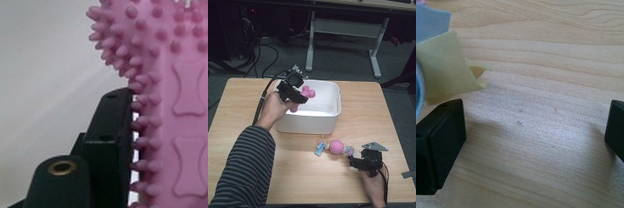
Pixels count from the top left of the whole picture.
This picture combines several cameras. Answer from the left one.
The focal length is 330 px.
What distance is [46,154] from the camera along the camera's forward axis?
0.279 m

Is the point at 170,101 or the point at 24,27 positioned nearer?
the point at 170,101

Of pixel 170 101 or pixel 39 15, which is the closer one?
pixel 170 101

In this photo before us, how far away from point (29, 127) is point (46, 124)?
0.013 metres

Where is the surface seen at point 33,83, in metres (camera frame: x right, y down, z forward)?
(-0.050, -0.015, 0.247)

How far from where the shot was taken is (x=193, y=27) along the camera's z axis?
0.298 ft

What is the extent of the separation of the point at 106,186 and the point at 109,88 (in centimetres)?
21.2

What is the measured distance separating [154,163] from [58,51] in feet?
0.561

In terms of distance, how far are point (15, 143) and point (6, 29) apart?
11.0 cm

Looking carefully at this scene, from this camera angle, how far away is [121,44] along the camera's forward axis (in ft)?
0.314

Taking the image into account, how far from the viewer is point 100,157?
3.02 inches

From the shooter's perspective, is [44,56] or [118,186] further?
[44,56]

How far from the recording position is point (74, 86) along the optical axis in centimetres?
28.3

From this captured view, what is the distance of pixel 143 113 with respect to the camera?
89 mm

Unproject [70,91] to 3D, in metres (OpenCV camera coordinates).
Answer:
(-0.027, -0.011, 0.283)

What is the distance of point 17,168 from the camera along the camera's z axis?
27.6cm

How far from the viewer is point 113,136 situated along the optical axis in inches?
3.06

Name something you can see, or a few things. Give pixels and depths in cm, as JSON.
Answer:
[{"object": "pink spiky rubber bone", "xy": [189, 135], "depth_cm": 8.5}]
